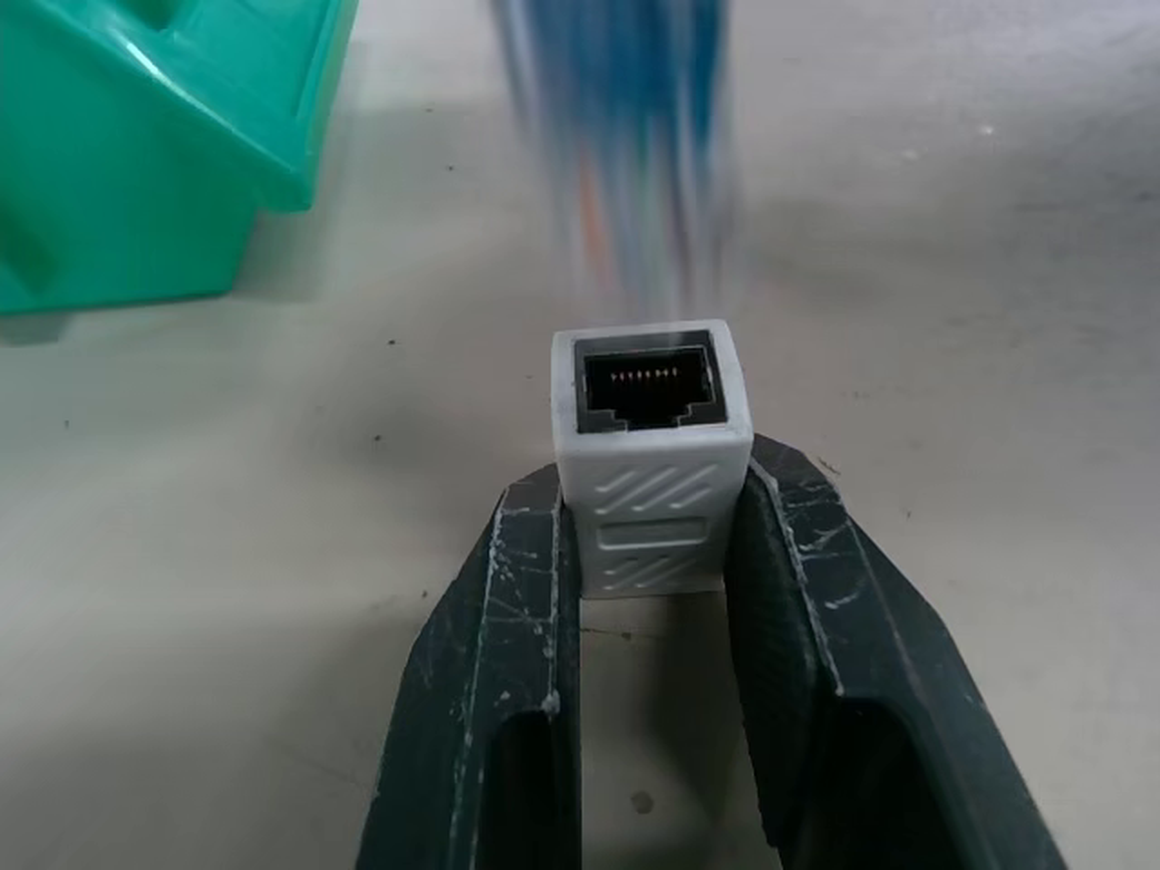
white coupler (x, y): (649, 454)
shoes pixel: No shoes visible
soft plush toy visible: No
